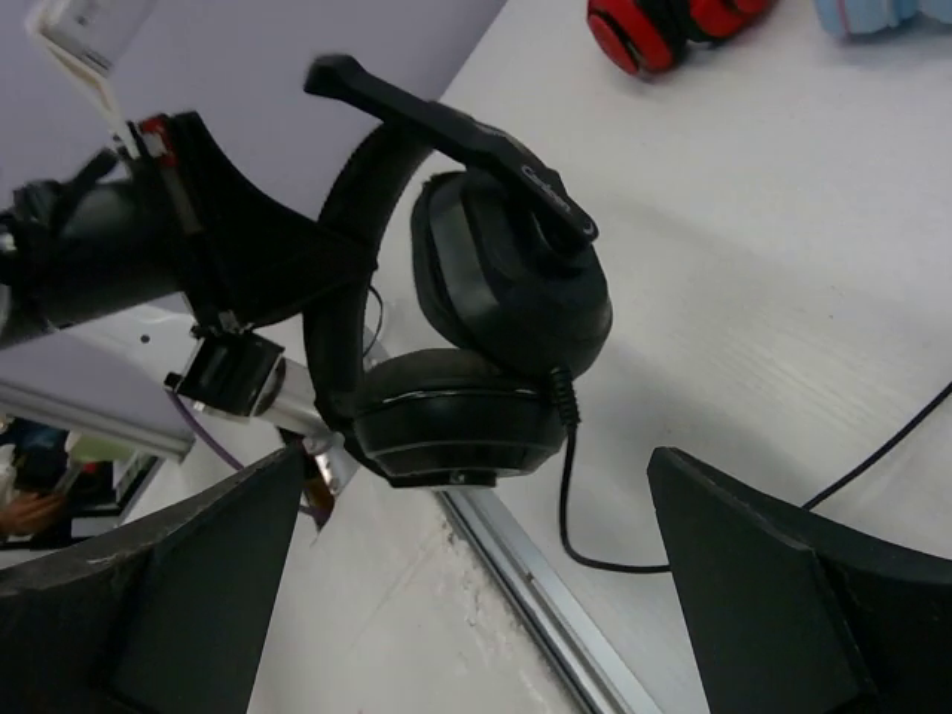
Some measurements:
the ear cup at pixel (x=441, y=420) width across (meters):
0.053
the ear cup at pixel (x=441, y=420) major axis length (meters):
0.084
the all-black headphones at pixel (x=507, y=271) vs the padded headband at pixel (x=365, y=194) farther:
padded headband
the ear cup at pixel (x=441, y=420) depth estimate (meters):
0.224
